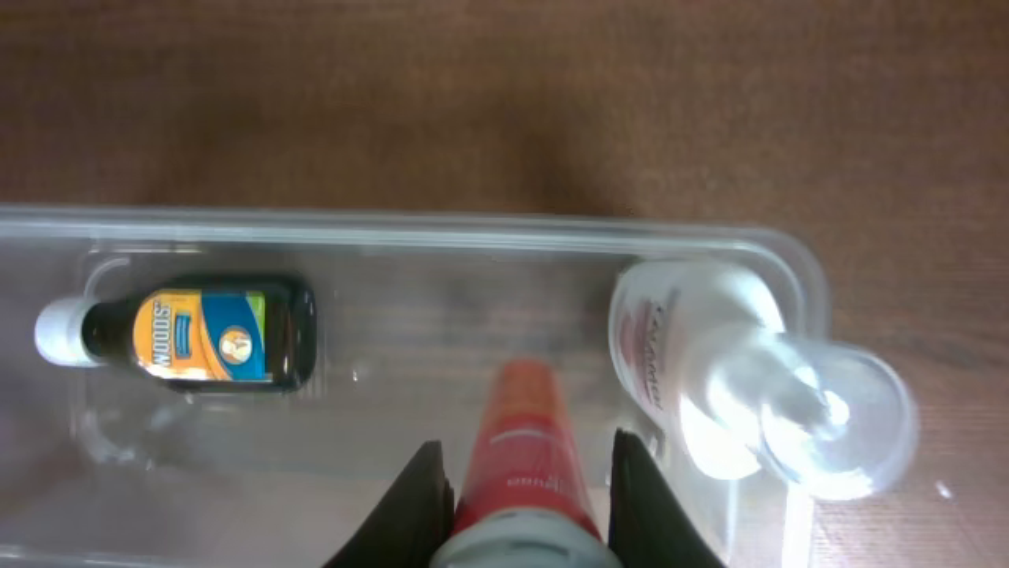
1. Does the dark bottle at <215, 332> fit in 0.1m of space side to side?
yes
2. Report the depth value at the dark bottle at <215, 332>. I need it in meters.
Roughly 0.212m.
